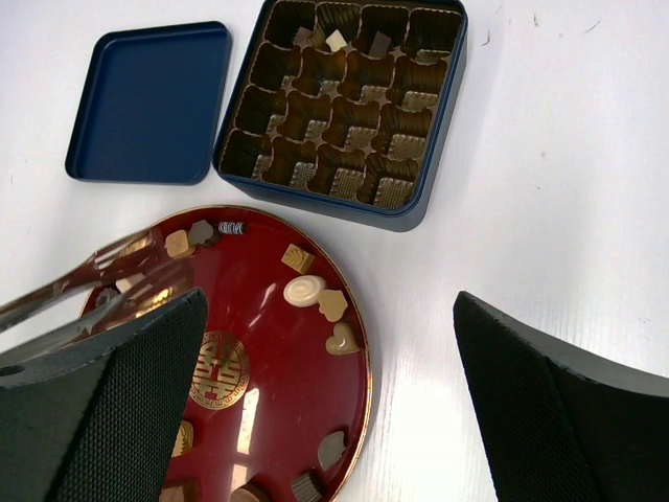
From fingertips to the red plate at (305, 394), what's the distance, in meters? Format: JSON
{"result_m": 0.226}

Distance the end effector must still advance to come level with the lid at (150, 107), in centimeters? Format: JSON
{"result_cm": 34.0}

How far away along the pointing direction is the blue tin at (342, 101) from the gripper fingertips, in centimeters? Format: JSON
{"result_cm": 25.0}

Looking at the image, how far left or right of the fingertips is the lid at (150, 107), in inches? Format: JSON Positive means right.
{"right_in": -8.3}

